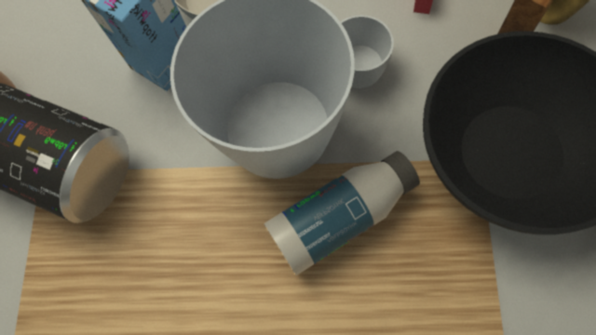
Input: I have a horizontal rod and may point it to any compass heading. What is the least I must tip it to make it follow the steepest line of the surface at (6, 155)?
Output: Approximately 25°
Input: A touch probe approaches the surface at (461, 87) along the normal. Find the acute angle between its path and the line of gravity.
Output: Approximately 51°
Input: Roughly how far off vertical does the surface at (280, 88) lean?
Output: Approximately 90°
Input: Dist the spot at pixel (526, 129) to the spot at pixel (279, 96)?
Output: Approximately 20cm
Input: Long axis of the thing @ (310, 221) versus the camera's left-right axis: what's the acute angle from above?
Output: Approximately 32°
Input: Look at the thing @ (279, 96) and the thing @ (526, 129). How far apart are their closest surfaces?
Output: Approximately 6cm
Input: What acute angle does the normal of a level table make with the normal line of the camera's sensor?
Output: Approximately 20°
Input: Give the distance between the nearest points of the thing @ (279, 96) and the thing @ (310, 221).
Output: Approximately 2cm
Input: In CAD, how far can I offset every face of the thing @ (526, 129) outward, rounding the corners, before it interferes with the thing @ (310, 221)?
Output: Approximately 1cm
